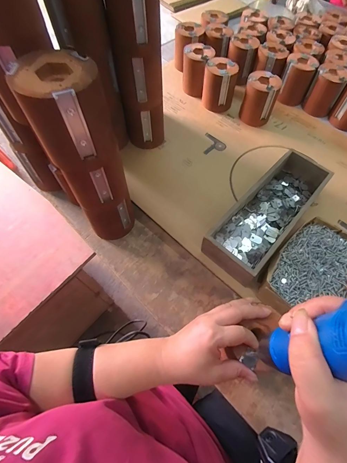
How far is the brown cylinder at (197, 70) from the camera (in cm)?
65.8
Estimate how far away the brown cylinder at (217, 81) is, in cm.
63.3
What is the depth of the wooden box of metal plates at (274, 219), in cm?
48.3
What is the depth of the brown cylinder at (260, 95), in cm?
61.7
